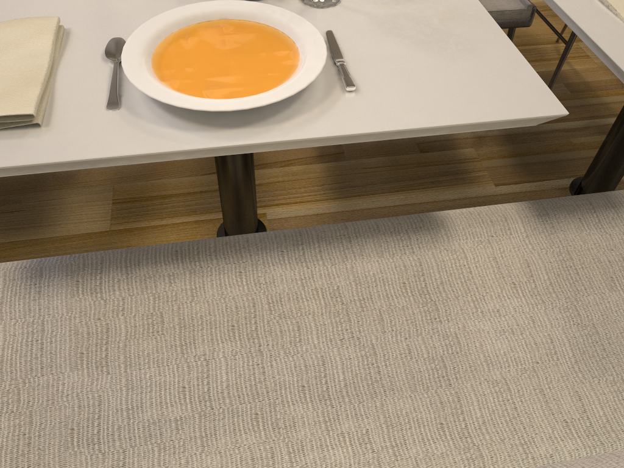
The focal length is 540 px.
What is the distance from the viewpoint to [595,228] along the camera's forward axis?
101 cm

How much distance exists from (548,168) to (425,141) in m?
0.43

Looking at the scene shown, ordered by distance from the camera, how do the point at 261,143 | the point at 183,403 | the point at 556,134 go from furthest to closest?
the point at 556,134
the point at 183,403
the point at 261,143

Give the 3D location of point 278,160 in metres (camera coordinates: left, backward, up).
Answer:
(0.12, -1.85, 0.17)

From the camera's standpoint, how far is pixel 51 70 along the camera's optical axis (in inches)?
33.6

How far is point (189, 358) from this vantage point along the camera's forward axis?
84 centimetres

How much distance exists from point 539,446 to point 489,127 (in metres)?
0.49

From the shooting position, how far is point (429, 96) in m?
0.84

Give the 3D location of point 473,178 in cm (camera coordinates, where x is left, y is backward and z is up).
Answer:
(-54, -182, 11)

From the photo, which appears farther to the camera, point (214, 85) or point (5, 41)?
point (5, 41)

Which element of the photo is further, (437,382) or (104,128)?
(437,382)

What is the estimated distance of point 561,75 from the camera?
2261 millimetres

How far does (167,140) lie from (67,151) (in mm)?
132

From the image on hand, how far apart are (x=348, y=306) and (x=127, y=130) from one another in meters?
0.44

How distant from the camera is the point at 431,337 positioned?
0.88 m

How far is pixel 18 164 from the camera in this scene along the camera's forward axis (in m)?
0.71

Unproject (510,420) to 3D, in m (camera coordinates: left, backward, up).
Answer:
(-0.30, -0.83, -0.32)

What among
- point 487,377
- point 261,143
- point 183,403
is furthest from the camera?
point 487,377

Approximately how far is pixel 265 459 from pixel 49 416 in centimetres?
32

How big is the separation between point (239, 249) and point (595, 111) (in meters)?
1.75

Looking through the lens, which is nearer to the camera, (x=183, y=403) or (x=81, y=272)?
(x=183, y=403)

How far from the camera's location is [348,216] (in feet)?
5.54

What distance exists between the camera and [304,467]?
773mm
